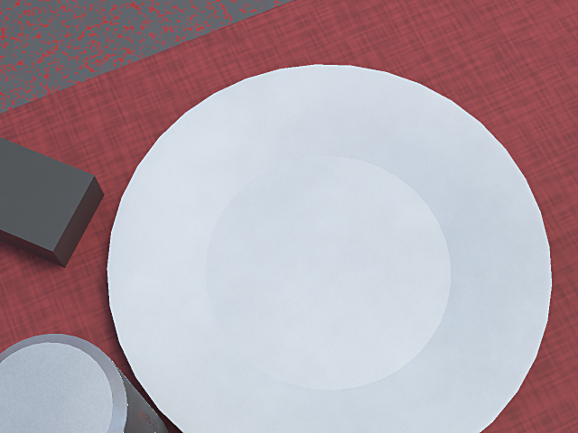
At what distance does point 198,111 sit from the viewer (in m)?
0.475

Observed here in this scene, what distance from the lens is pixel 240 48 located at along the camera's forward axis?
51.0cm

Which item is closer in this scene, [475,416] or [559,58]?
[475,416]

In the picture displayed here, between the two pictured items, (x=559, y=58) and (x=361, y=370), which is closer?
(x=361, y=370)

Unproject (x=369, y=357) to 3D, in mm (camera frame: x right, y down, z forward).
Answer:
(38, 67, 444)

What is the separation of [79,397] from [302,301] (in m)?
0.166

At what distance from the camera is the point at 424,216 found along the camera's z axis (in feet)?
1.541

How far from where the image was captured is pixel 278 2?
5.240ft

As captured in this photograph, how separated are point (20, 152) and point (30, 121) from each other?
40 mm

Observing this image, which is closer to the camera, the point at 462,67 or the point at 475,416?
the point at 475,416

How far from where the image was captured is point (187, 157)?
471mm

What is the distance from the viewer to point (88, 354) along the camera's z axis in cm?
31.3

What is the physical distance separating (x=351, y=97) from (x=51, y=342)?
0.745 feet

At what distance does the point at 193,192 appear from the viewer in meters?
0.468

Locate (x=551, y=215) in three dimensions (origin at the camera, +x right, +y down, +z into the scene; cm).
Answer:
(13.3, -0.1, 47.4)

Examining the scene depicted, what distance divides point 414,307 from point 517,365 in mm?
56

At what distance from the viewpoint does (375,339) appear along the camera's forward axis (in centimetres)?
44.7
